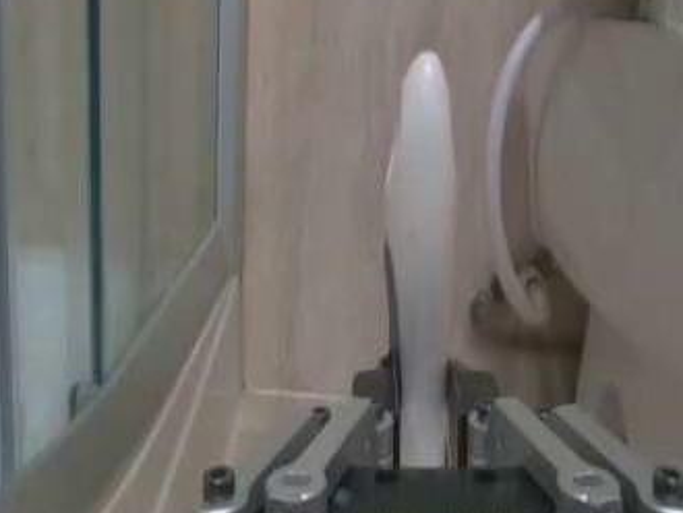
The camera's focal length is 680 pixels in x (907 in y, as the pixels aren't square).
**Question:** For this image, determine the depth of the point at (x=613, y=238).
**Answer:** 20.6 inches.

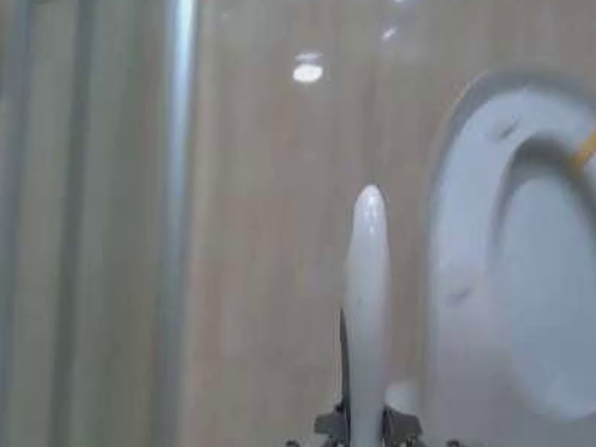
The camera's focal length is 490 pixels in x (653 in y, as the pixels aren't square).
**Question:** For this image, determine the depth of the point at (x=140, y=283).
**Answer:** 34.6 inches.

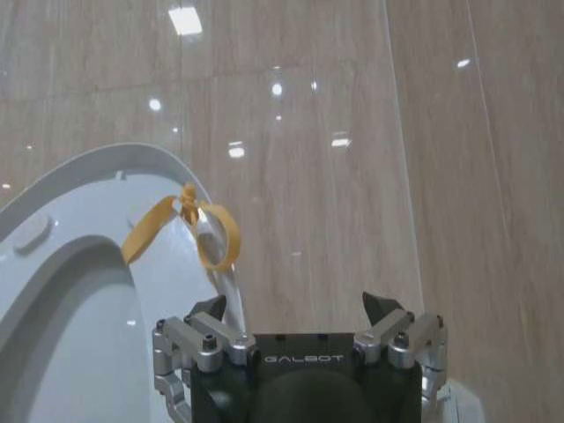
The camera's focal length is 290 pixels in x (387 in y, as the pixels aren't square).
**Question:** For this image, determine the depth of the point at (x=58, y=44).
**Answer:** 31.3 inches.

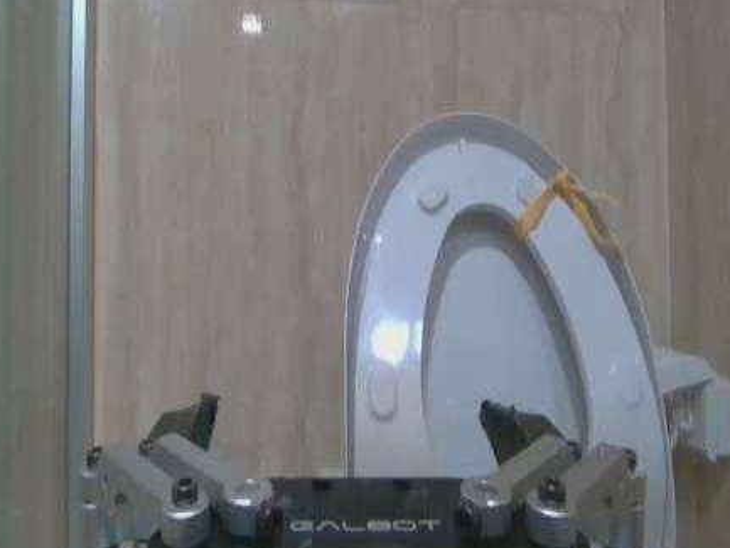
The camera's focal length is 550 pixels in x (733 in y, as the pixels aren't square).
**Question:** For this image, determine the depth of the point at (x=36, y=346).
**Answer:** 31.3 inches.

